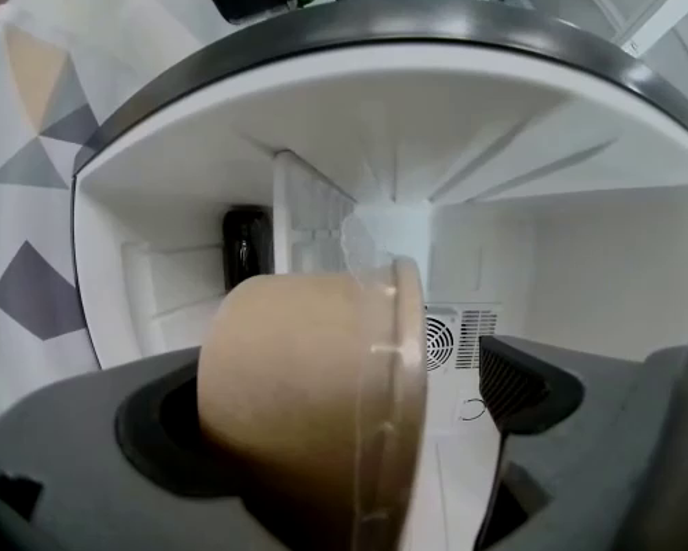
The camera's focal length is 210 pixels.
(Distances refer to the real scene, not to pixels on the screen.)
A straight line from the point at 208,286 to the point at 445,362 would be 0.31 m long.
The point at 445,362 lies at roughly 0.25 m from the camera.
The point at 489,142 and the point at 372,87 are 0.05 m apart.
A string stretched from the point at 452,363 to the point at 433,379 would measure 0.04 m.
